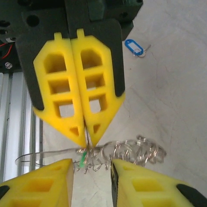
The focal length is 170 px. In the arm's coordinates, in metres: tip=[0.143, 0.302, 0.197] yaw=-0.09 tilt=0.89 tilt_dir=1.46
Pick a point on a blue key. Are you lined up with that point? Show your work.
Blue key: pixel (134, 46)
Where the gripper would land if lowered straight down: (90, 177)
Offset right in the picture ≈ 0.096 m
Offset up in the picture ≈ 0.256 m
Picture right, in the arm's axes = (cos(yaw), sin(yaw)) = (cos(-0.09), sin(-0.09)) = (0.996, -0.090)
Picture up, in the arm's axes = (-sin(yaw), cos(yaw)) = (0.090, 0.996)
Move = offset right · picture right + offset up · picture up = 0.096 · (0.996, -0.090) + 0.256 · (0.090, 0.996) = (0.119, 0.246) m
Target = tip + move = (0.143, 0.302) + (0.119, 0.246) = (0.262, 0.548) m
Distance to move = √(0.119² + 0.246²) = 0.273 m
Lined up (within 0.02 m)? 0.273 ≥ 0.02, so no
